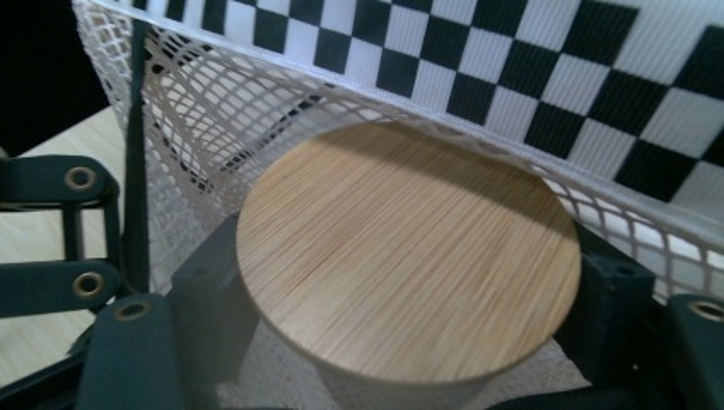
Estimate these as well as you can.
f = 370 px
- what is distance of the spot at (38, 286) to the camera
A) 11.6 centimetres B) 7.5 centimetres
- B)
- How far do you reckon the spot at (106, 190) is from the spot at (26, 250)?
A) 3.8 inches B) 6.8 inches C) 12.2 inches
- C)
